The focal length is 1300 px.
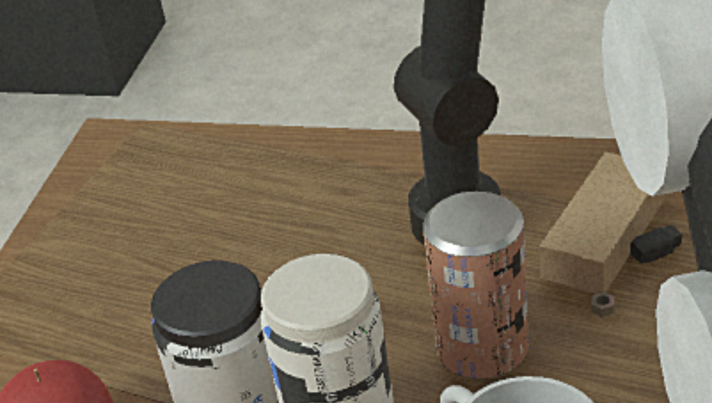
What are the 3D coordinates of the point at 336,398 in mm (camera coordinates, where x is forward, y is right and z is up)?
(804, -12, -122)

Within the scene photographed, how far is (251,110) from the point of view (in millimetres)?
2673

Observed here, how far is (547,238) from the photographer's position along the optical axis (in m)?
0.974

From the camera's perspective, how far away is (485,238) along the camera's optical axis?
0.845 meters

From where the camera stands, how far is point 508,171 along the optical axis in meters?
1.101

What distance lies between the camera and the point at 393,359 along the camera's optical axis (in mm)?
940

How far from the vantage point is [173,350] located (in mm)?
862

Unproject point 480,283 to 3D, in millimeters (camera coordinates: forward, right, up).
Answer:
(854, 81, -53)

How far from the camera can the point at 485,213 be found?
865mm

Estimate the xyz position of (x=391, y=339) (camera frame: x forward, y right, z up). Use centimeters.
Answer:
(95.6, 2.6, -10.2)

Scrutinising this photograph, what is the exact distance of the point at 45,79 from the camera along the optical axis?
2.789 metres

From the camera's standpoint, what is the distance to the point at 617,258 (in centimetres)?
97.2
